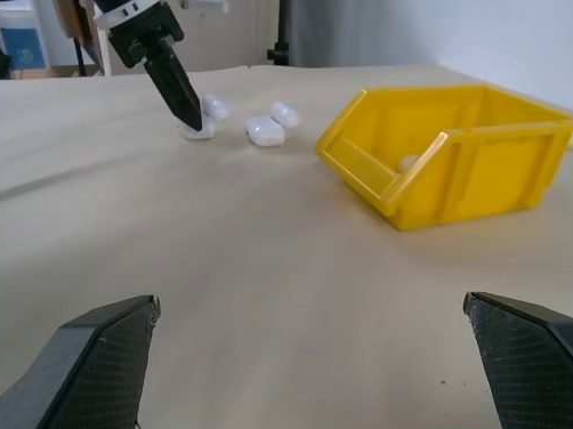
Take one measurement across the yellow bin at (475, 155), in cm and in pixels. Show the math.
Physical size ~ 19.6 cm
Edge pixels: (327, 161), (563, 152)
Size in pixels = sqrt((563 - 327)**2 + (161 - 152)**2) = 236 px
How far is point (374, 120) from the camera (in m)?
0.417
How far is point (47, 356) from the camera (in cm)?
6.9
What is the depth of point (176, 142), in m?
0.492
